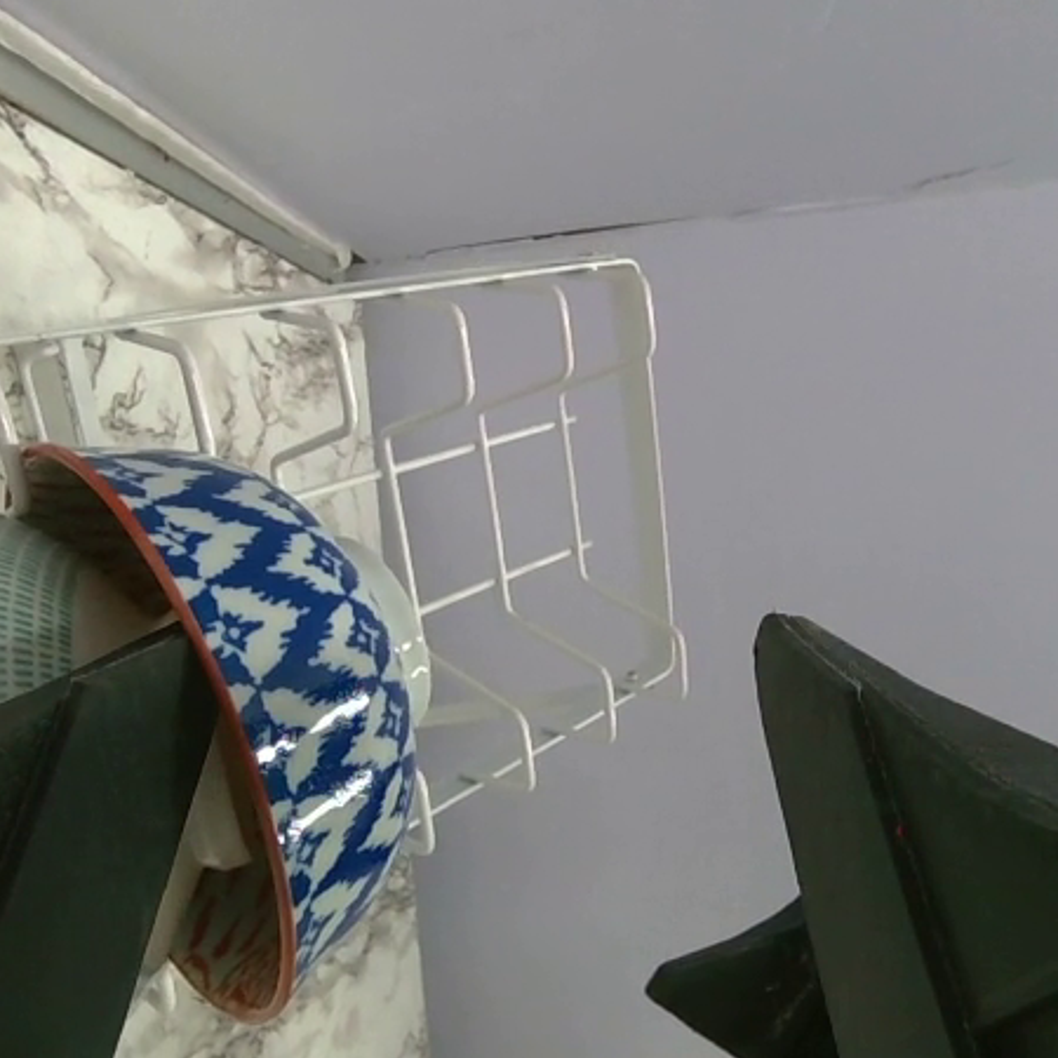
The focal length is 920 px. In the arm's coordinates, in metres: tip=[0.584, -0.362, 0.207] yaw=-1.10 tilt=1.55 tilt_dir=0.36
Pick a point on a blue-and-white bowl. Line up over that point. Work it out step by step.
Blue-and-white bowl: pixel (196, 532)
Going straight down, the gripper lands at: (334, 648)
Error right in the image: about -0.019 m
Error up in the image: about 0.014 m
Image right, in the arm's axes = (cos(yaw), sin(yaw)) = (cos(-1.10), sin(-1.10)) = (0.454, -0.891)
Image up, in the arm's axes = (-sin(yaw), cos(yaw)) = (0.891, 0.454)
Move = error right * image right + error up * image up = -0.019 * (0.454, -0.891) + 0.014 * (0.891, 0.454) = (0.004, 0.023) m
Target = tip + move = (0.584, -0.362) + (0.004, 0.023) = (0.588, -0.339) m
Length of the move = sqrt(0.004^2 + 0.023^2) = 0.023 m
Lined up before the move (within 0.02 m)? 0.023 >= 0.02, so no
